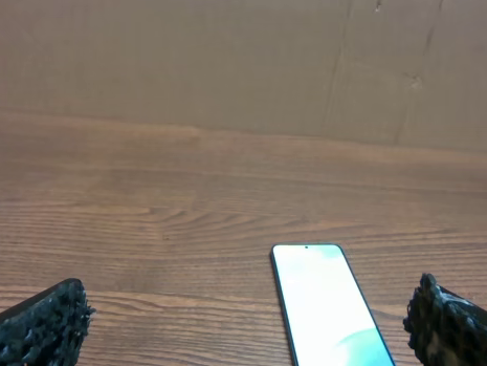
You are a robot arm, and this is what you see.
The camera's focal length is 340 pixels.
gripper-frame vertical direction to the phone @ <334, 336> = down
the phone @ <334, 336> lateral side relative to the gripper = right
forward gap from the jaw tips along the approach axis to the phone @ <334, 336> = 11.7 centimetres
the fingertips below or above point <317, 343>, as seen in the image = above
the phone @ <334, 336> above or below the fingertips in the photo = below
